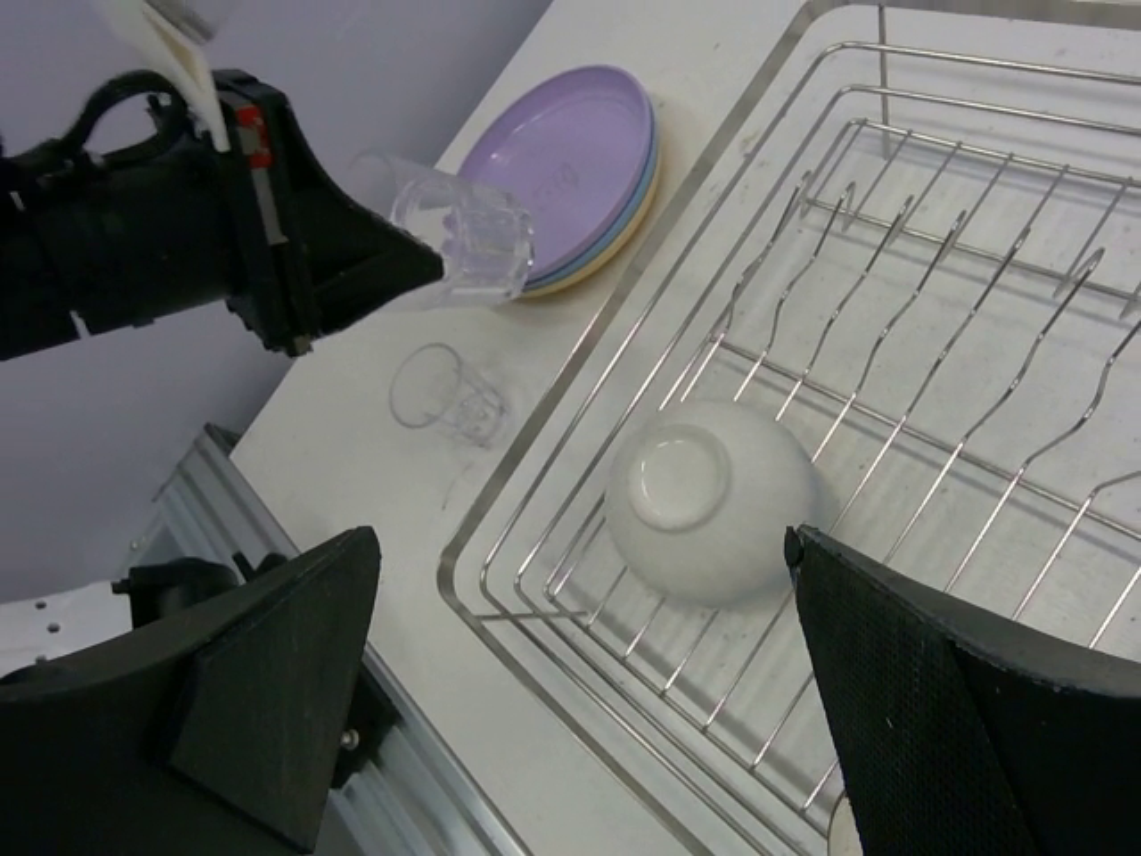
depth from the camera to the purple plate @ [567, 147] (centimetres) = 56.6
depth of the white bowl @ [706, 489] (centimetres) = 34.0
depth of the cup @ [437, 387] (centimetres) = 57.6
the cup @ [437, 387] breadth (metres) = 0.065
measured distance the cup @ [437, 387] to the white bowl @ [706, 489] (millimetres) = 304
